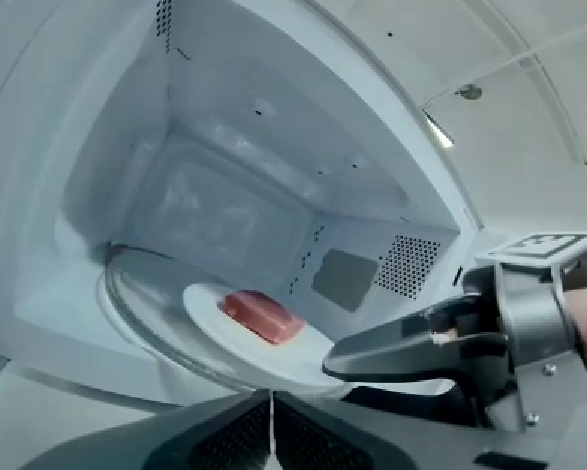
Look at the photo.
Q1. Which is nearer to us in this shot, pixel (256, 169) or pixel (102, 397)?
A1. pixel (102, 397)

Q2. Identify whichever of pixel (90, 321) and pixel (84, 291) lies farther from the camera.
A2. pixel (84, 291)

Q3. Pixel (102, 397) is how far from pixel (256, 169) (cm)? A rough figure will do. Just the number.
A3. 33

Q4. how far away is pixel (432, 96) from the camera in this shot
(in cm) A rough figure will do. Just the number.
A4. 253

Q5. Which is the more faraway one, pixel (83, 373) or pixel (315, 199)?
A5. pixel (315, 199)

